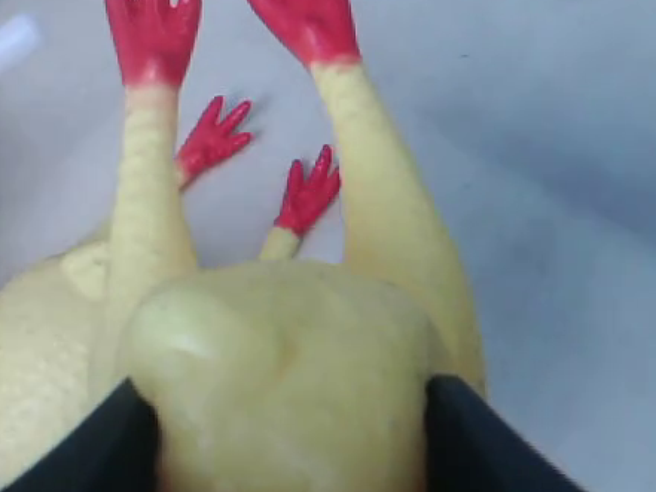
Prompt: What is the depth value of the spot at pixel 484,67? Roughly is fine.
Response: From where the picture was taken, the spot at pixel 484,67 is about 386 mm away.

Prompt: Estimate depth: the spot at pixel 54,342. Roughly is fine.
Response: The camera sees the spot at pixel 54,342 at a depth of 217 mm.

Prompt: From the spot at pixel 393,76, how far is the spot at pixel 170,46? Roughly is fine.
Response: Measured point to point, the spot at pixel 393,76 and the spot at pixel 170,46 are 203 mm apart.

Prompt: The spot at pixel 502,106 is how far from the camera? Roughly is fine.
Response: The camera sees the spot at pixel 502,106 at a depth of 376 mm.

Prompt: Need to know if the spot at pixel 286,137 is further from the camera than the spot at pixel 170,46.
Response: Yep.

